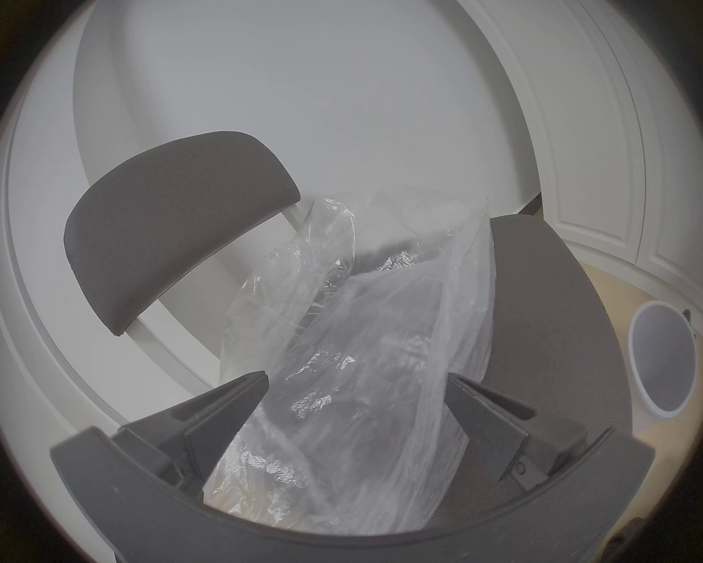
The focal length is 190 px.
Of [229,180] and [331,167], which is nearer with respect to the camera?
[229,180]

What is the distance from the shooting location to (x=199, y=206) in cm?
20.6

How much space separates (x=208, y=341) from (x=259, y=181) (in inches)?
11.93

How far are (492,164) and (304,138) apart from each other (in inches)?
29.55

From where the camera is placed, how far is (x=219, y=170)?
232mm

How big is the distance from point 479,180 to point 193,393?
39.51 inches

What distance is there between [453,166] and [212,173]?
0.716 m

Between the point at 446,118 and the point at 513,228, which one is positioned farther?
the point at 446,118

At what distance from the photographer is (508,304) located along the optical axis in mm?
120

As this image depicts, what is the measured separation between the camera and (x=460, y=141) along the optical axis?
533 millimetres

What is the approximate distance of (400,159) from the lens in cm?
51.4

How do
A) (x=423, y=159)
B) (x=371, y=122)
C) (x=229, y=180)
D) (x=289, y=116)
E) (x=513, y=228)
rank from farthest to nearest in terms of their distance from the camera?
(x=423, y=159), (x=371, y=122), (x=289, y=116), (x=229, y=180), (x=513, y=228)

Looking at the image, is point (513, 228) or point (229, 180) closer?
point (513, 228)

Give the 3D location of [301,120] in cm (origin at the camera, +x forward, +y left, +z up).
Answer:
(40.4, 13.2, 43.6)

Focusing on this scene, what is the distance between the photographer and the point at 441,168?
55.6 cm

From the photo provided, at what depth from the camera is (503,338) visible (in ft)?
0.341

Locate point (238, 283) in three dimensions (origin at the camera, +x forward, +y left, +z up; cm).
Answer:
(51.7, 33.7, -0.3)

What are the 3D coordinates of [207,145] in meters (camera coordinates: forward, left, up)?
(0.219, 0.236, 0.225)

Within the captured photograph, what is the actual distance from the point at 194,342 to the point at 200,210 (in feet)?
0.698

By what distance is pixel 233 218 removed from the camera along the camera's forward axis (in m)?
0.247

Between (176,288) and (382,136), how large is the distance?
2.119 feet

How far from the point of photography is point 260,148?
0.979 ft

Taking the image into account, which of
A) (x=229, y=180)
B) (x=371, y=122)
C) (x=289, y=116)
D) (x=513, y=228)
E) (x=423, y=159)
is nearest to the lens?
(x=513, y=228)
